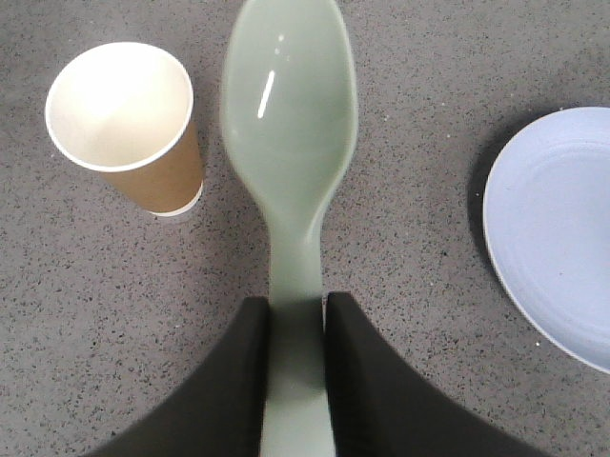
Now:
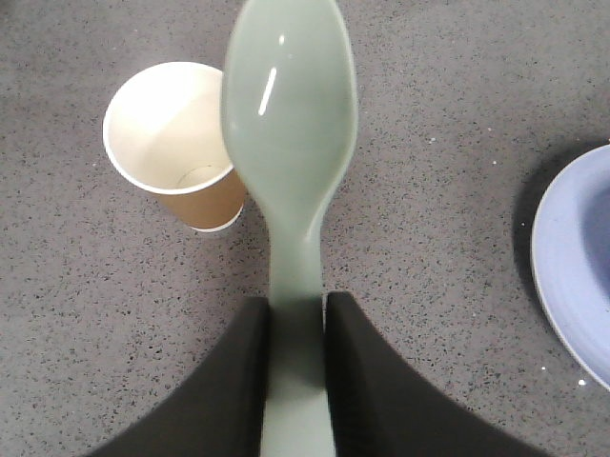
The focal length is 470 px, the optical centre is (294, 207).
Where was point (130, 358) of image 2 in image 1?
[92, 343]
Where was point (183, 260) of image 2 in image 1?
[143, 245]
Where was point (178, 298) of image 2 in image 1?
[140, 283]
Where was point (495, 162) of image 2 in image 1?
[449, 135]
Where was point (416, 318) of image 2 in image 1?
[375, 290]
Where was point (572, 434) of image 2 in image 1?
[529, 395]
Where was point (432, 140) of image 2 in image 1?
[387, 117]
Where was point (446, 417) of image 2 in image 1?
on the gripper
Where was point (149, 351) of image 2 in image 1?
[112, 336]
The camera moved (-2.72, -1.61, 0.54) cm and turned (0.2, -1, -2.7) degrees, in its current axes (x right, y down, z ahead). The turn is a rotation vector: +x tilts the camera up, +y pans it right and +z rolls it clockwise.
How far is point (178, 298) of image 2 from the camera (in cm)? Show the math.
Same point in image 1: (140, 283)
Lens distortion: small
Corrected for the turn = (140, 283) rotated by (-0.2, 1, 2.7) degrees = (146, 277)
Disparity in x = 146 - 178 = -32 px
Pixels from centre = 146 - 294 = -148 px
Depth = (focal length * move right - pixels from centre * move ahead) / disparity = (470 * (-2.72) - (-148) * 0.54) / (-32) = (-1278.4 - (-79.92)) / (-32) = -1198.48 / (-32) = 37.5 cm
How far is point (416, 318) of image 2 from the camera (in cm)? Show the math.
Same point in image 1: (375, 290)
Lens distortion: small
Corrected for the turn = (375, 290) rotated by (-0.2, 1, 2.7) degrees = (379, 296)
Disparity in x = 379 - 416 = -37 px
Pixels from centre = 379 - 294 = 85 px
Depth = (focal length * move right - pixels from centre * move ahead) / disparity = (470 * (-2.72) - 85 * 0.54) / (-37) = (-1278.4 - 45.9) / (-37) = -1324.3 / (-37) = 35.8 cm
